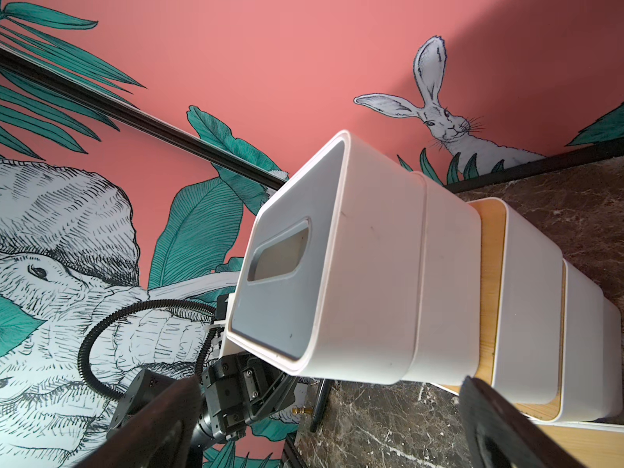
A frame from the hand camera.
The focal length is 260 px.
Prompt: Tell me how far into the scene point x=41, y=76 sits, measured from the camera.
a. 25.3 inches
b. 36.6 inches
Response: a.

Prompt: Along the viewing direction, how far away is point x=329, y=37?
a. 10.1 inches
b. 14.3 inches
Response: b.

Prompt: Tell me the distance from the camera to point x=409, y=293.
a. 5.6 inches
b. 2.8 inches
c. 1.4 inches
Response: a.

Prompt: camera to point x=502, y=331 distance pls
a. 25.2 inches
b. 6.1 inches
c. 51.4 inches
d. 12.4 inches
Response: b.

Prompt: Camera-to-point x=247, y=55 range?
a. 37.2 inches
b. 8.1 inches
c. 17.4 inches
Response: c.

Prompt: How far back from the lens is point x=263, y=427?
a. 15.6 inches
b. 32.0 inches
c. 65.7 inches
d. 7.6 inches
Response: b.

Prompt: What's the camera depth reading for point x=615, y=60?
a. 7.2 inches
b. 15.5 inches
c. 10.5 inches
d. 4.9 inches
Response: c.

Prompt: How far would I have to move to get from point x=502, y=331 to point x=247, y=55 in a straight line?
a. 19.3 inches
b. 13.1 inches
Response: a.

